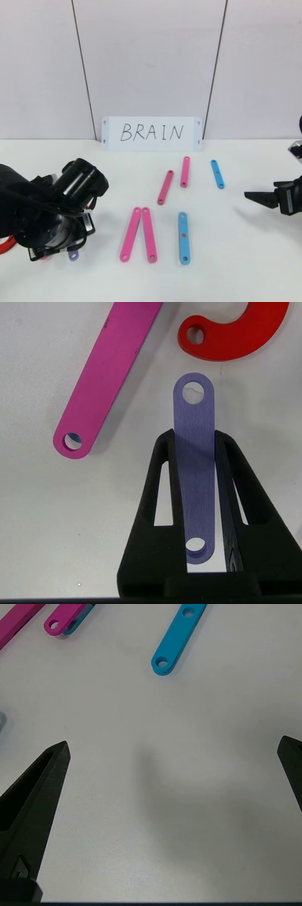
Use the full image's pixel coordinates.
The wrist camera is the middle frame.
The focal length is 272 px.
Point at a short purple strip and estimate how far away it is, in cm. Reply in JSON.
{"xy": [193, 470], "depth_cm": 12.7}
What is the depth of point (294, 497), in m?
0.169
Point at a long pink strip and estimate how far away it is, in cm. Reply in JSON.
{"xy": [107, 373], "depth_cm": 13.4}
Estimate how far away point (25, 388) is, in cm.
14.1
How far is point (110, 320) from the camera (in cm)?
12.8
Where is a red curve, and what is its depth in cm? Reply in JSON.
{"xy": [234, 337], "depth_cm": 13.8}
